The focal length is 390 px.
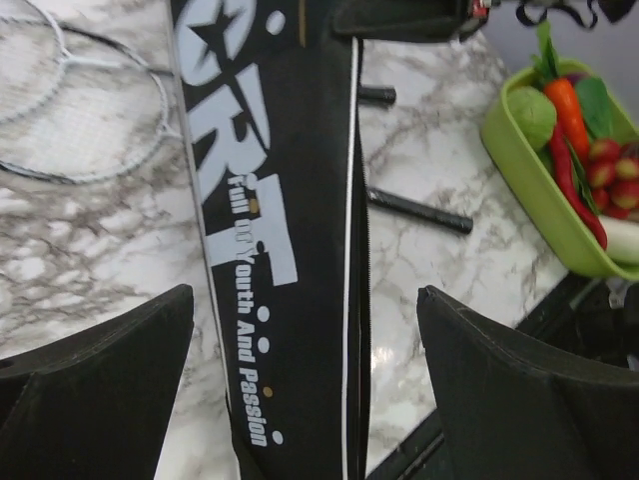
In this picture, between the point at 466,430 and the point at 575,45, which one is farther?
the point at 575,45

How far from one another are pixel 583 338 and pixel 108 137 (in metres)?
0.680

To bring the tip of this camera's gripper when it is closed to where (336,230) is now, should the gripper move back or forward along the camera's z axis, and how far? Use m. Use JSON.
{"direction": "forward", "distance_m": 0.117}

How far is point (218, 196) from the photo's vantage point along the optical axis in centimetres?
31.0

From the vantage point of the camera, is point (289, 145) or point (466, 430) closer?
point (466, 430)

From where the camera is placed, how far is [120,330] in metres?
0.098

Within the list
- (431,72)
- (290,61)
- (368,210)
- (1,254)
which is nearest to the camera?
(290,61)

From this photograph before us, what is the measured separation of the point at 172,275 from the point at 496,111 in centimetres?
51.5

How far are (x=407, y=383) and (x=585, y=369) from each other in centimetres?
41.9

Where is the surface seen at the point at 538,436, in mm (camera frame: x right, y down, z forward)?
(38, 33, 68)

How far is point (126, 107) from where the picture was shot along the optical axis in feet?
1.472

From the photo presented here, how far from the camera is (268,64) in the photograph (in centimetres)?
28.0

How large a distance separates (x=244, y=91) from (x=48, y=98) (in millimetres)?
272

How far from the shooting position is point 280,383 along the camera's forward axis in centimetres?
29.7

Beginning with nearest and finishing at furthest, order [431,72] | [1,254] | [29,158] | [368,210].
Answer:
[1,254] → [29,158] → [368,210] → [431,72]

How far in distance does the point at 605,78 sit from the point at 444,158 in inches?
14.00

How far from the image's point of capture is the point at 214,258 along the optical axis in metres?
0.317

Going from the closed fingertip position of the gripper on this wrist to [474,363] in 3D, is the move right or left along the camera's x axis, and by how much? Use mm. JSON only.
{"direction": "right", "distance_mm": 44}

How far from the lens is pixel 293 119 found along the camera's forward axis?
0.902 feet

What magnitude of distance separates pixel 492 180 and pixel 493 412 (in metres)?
0.605

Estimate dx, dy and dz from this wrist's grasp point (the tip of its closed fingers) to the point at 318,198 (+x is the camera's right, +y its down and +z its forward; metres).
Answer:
(0.003, -0.051, 0.121)

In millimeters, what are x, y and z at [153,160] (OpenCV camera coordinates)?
(-191, -95, 440)

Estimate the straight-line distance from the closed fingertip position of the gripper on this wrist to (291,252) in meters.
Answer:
0.135

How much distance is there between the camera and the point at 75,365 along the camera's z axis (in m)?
0.078

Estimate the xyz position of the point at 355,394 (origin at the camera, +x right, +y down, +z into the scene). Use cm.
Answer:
(2.4, 10.6, 27.6)

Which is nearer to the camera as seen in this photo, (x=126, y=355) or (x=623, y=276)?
(x=126, y=355)

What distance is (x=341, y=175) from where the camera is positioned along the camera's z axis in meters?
0.263
